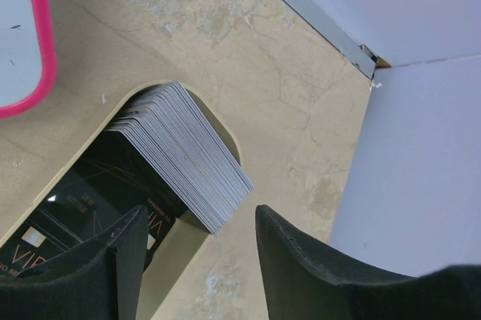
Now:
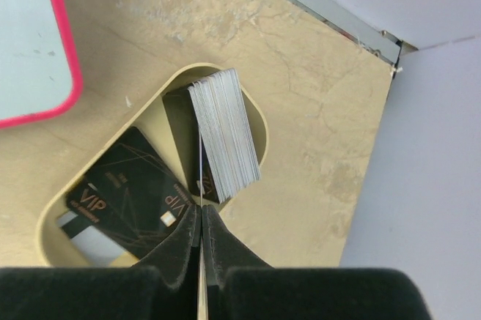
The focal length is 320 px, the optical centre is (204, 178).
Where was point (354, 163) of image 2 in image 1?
[335, 178]
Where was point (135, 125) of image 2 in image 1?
[110, 129]
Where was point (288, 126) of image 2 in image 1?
[277, 137]
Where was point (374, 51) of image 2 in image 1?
[354, 65]
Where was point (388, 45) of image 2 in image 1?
[366, 60]
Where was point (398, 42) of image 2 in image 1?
[373, 57]
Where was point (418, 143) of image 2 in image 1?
[395, 159]
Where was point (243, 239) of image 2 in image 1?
[227, 262]
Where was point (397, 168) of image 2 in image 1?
[374, 183]
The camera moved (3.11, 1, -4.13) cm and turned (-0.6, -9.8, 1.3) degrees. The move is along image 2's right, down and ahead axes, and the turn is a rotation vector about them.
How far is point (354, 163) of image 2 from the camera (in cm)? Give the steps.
Same point in image 1: (335, 178)
Lens distortion: small
With the camera's turn undone = (335, 178) rotated by (0.6, 9.8, -1.3) degrees = (404, 171)
Shift in x = 404 - 354 = 50 px
Pixels from centre = 404 - 204 = 200 px
Depth = (focal length * move right - pixels from centre * move ahead) / shift = (320 * 3.11 - 200 * (-4.13)) / 50 = (995.2 - (-826)) / 50 = 1821.2 / 50 = 36.4 cm
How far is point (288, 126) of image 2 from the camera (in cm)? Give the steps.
Same point in image 1: (277, 137)
Lens distortion: small
With the camera's turn undone = (277, 137) rotated by (0.6, 9.8, -1.3) degrees = (337, 129)
Shift in x = 337 - 288 = 49 px
Pixels from centre = 337 - 204 = 133 px
Depth = (focal length * move right - pixels from centre * move ahead) / shift = (320 * 3.11 - 133 * (-4.13)) / 49 = (995.2 - (-549.29)) / 49 = 1544.49 / 49 = 31.5 cm
